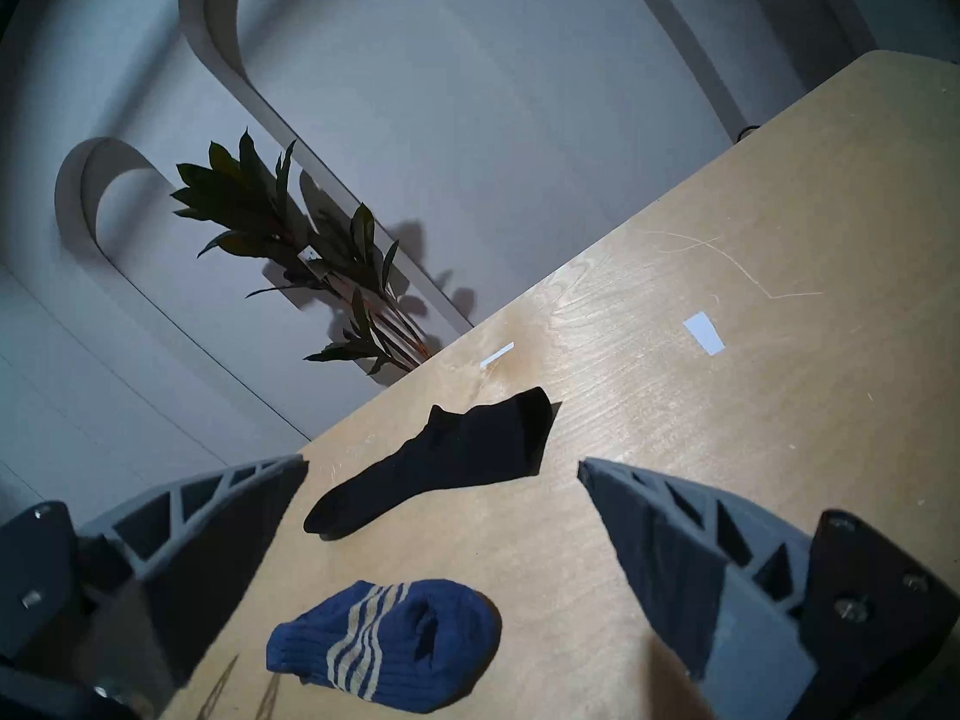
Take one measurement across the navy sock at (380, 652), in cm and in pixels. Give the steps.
True size ≈ 7.5 cm
Edges: (367, 701), (399, 583)
Size in the image = √((399 − 367)² + (701 − 583)²) = 122 px
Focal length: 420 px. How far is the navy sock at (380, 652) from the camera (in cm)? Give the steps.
Depth = focal length × true size ÷ size in the image = 420 × 7.5 ÷ 122 = 25.8 cm
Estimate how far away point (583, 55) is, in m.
1.30
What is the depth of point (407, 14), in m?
1.44
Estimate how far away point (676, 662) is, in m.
0.14
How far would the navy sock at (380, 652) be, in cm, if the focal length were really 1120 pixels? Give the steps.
Depth = focal length × true size ÷ size in the image = 1120 × 7.5 ÷ 122 = 68.9 cm
